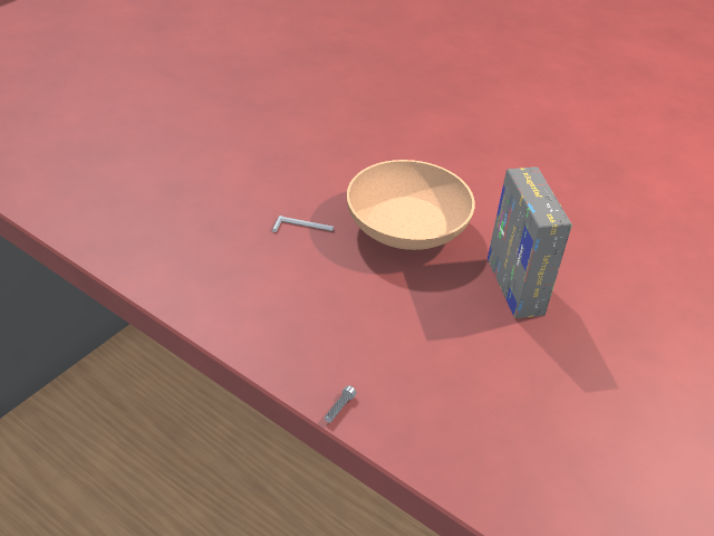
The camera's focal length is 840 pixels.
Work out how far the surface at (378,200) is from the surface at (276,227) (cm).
9.6 centimeters
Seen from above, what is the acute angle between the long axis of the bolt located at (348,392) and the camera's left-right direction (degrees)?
59°
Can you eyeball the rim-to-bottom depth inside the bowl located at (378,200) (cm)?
2.6 centimeters
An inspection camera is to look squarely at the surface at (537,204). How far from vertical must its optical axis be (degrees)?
0°
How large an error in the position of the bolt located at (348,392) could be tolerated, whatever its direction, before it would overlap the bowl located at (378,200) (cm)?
14.0 centimeters
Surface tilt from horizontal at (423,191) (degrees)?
39°
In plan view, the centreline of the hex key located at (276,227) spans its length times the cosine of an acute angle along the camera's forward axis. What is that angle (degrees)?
80°
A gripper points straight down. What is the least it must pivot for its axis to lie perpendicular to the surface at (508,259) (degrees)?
90°
